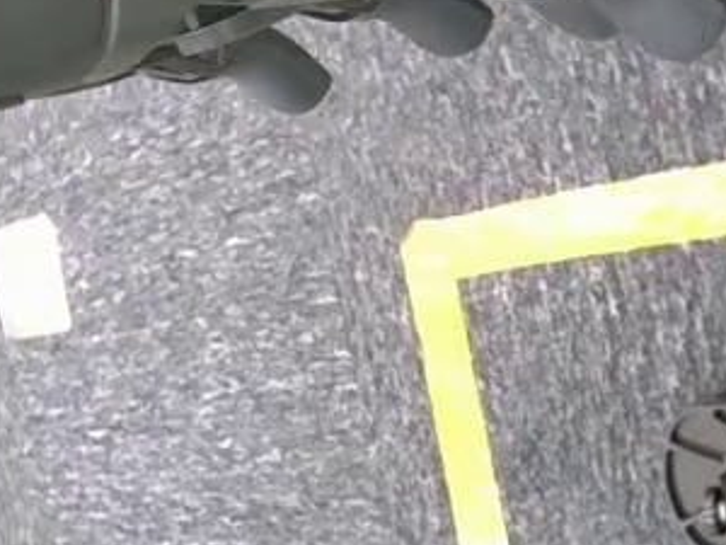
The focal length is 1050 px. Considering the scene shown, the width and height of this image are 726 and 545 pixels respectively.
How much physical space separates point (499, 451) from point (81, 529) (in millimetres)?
518

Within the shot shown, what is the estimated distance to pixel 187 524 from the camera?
97.8 cm

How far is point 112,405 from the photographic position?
1027 mm

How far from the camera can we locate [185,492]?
0.977m

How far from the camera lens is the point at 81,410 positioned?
1060 millimetres

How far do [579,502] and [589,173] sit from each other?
22.7 centimetres

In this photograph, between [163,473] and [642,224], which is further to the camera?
[163,473]

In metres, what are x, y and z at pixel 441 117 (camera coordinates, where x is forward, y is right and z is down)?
(0.757, 0.058, -0.112)

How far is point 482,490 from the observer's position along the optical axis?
77.0cm

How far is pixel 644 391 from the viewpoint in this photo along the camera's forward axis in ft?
2.237

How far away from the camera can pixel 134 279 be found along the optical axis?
98.8 centimetres

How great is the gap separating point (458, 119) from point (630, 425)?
244mm

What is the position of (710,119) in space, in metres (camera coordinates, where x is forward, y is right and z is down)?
(0.635, 0.214, -0.094)

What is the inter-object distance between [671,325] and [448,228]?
0.179 metres

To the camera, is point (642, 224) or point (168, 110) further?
point (168, 110)

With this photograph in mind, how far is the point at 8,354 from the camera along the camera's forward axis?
1129 mm

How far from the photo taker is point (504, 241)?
28.93 inches

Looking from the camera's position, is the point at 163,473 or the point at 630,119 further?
the point at 163,473

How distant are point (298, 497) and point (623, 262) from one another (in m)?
0.361

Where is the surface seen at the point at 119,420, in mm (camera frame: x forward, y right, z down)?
(1022, -233, 142)

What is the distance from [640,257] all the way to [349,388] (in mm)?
271
